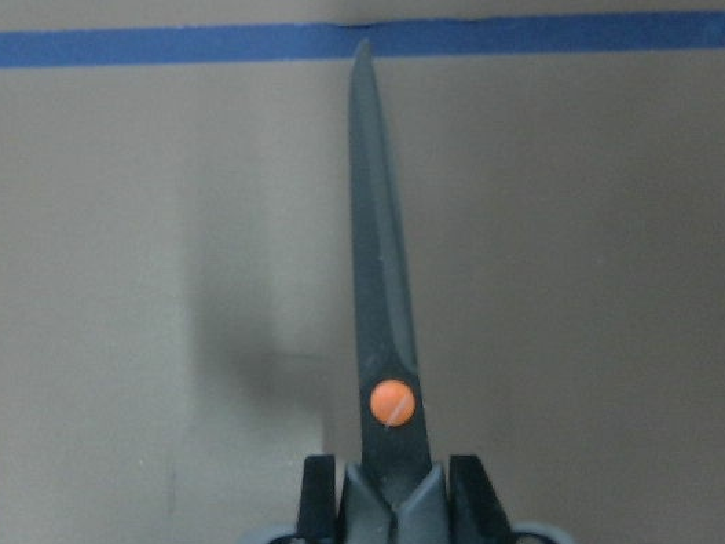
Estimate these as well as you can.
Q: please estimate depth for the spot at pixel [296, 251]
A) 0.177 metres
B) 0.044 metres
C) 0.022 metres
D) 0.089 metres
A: A
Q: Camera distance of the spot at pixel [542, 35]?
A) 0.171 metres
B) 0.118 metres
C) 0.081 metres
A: A
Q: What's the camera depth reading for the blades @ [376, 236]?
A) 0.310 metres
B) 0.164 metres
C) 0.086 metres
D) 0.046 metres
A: B
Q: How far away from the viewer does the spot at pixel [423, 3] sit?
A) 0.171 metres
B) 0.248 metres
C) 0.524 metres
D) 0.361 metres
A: A
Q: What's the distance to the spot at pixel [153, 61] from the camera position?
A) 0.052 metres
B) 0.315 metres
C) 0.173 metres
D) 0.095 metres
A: C
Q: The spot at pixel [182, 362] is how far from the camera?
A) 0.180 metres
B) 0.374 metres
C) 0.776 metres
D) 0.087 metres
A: A
